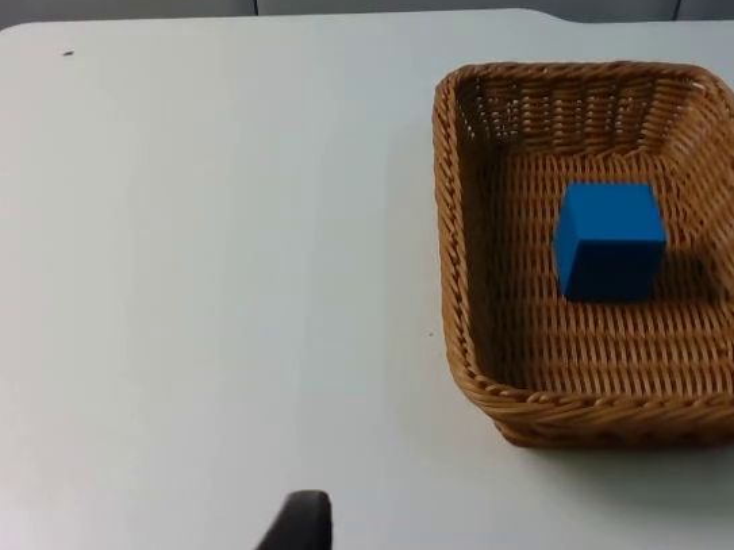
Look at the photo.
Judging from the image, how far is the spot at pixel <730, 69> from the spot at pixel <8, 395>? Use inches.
Approximately 23.5 inches
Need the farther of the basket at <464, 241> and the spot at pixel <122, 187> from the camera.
The spot at pixel <122, 187>
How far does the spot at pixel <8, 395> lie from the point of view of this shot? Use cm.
Approximately 48.3 centimeters
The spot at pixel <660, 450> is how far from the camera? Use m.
Approximately 0.445 meters
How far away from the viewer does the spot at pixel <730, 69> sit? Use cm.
Approximately 69.4 centimeters
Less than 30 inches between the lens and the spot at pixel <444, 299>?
Yes
